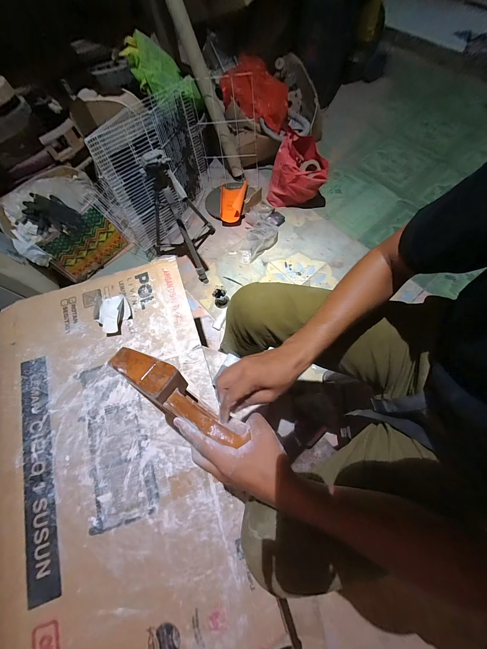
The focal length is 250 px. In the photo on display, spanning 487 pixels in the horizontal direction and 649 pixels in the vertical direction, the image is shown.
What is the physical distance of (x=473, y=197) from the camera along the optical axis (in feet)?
0.854

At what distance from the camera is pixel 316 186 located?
1216 millimetres

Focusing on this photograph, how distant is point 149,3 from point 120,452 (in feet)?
5.573

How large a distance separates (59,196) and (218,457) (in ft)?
4.163

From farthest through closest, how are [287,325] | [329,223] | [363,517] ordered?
[329,223] > [287,325] > [363,517]

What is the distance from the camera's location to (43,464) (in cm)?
57.3

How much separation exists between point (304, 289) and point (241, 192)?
1.140 m

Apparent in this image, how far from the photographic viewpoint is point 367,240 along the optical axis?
4.161 ft

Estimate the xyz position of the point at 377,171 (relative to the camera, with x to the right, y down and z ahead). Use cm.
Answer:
(75.3, -86.5, 141.1)

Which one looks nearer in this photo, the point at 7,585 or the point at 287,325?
the point at 287,325

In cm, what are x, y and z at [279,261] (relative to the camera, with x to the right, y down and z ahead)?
(17.7, -31.5, 124.4)

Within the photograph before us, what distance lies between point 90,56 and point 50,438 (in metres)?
1.532

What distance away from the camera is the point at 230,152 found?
1.330m

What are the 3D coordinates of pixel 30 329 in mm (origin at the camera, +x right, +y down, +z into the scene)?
(-589, 13, 693)

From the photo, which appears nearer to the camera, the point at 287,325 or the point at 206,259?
the point at 287,325

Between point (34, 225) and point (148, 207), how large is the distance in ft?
1.567

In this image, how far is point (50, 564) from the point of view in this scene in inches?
20.18

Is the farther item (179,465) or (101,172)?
(101,172)

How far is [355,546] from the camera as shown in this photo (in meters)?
0.295

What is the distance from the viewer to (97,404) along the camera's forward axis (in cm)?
62.5

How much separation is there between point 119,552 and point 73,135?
151.6cm

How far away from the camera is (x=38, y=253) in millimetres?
1012

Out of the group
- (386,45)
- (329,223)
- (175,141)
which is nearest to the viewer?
(175,141)
